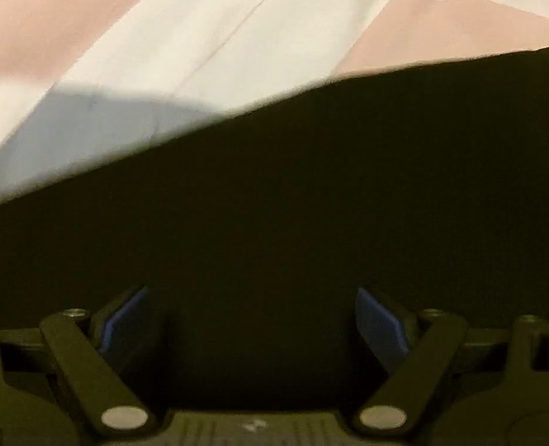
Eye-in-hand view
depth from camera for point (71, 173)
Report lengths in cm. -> 19.1 centimetres
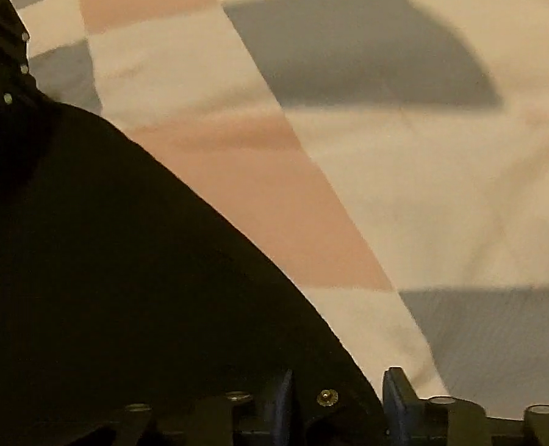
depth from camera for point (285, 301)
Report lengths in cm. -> 17.4 centimetres
